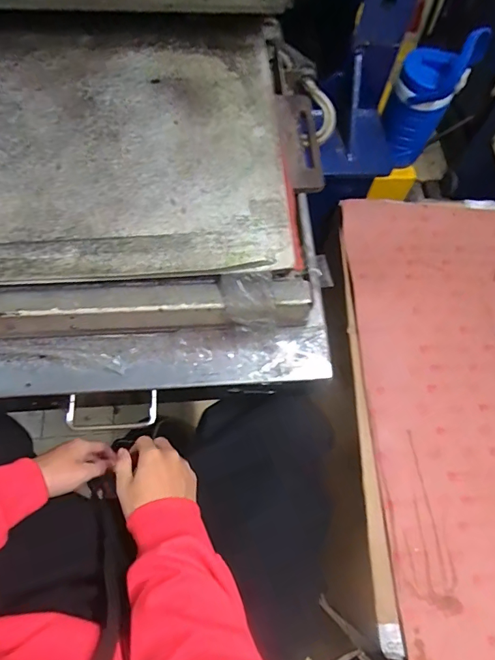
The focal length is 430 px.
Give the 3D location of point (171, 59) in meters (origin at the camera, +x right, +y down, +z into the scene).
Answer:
(-0.106, -0.379, 0.604)

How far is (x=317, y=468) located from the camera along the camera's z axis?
21.08 inches

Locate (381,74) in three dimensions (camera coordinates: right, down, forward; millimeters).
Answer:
(242, -462, 773)

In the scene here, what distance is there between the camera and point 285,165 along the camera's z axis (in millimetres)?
531

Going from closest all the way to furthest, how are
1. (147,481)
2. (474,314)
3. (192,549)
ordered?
(192,549) < (147,481) < (474,314)

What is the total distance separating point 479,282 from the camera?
79.0 cm

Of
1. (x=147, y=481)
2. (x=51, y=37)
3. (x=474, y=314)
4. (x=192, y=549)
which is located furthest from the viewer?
(x=474, y=314)

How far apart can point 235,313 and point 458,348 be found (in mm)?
459

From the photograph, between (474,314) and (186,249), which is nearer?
(186,249)

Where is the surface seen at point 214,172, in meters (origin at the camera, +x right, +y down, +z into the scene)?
(-0.039, -0.190, 0.519)

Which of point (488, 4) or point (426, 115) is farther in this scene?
point (488, 4)

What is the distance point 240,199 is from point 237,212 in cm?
2.1

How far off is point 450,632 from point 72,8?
926mm

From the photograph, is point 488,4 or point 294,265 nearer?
point 294,265

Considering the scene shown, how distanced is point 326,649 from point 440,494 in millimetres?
294

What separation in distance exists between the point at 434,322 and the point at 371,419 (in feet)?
0.708

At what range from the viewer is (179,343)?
0.509 metres

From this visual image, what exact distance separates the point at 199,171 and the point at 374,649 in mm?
725

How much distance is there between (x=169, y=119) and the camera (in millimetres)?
548

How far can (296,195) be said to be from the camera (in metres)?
0.533

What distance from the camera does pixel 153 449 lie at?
452mm

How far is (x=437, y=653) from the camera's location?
0.547m

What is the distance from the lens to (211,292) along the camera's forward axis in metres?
0.471
